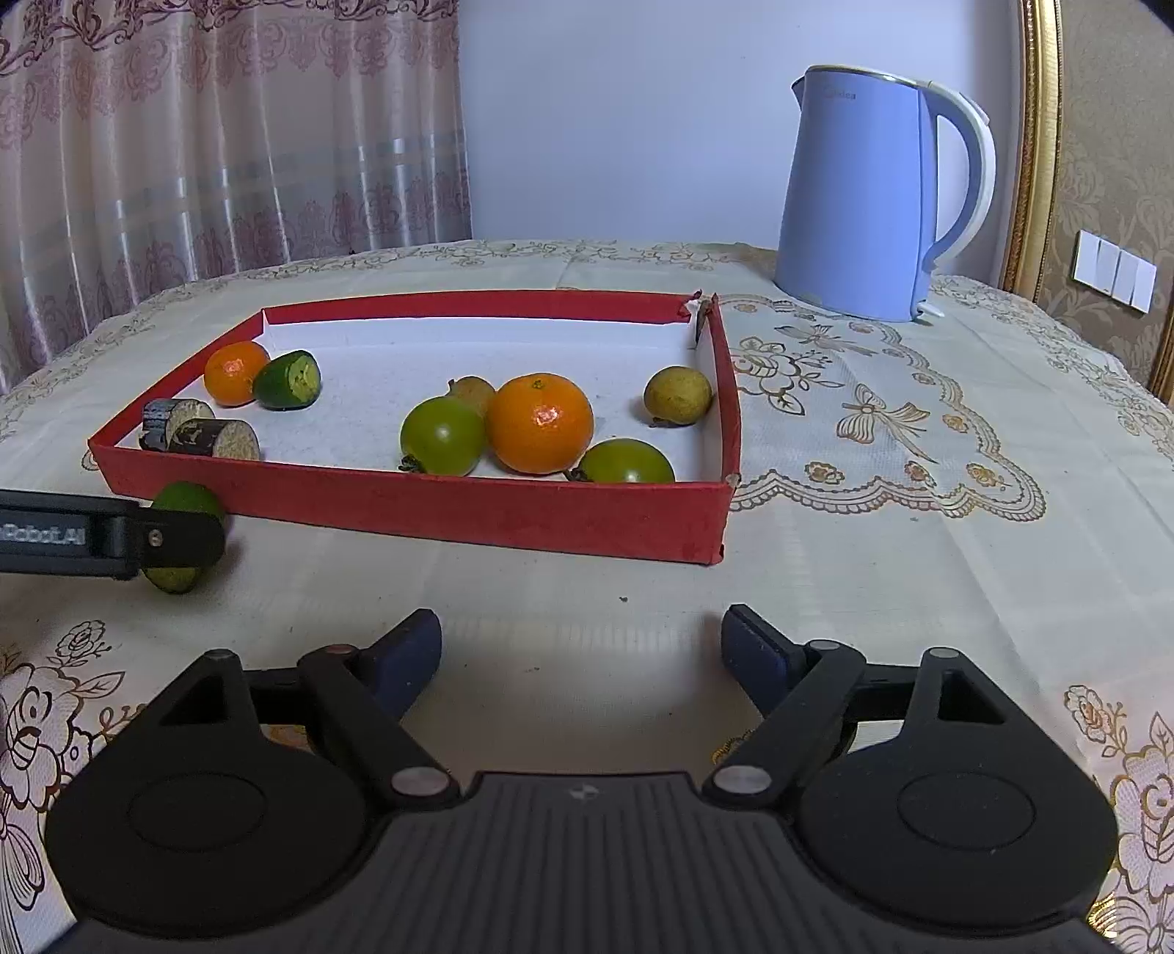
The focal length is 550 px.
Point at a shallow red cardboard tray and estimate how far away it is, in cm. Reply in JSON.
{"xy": [646, 521], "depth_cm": 17.3}
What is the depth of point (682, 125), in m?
0.909
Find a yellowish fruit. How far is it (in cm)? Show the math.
Position in the image: (679, 395)
Edge pixels: (644, 392), (712, 398)
Apparent size = sqrt((712 - 644)^2 + (398 - 392)^2) = 68 px
Actual size: about 3.0 cm
Distance from the camera = focal length * actual size / apparent size = 550 * 3.0 / 68 = 24.3 cm
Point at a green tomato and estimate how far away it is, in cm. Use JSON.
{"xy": [442, 435], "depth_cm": 20.5}
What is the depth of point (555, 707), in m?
0.141
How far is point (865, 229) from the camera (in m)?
0.382
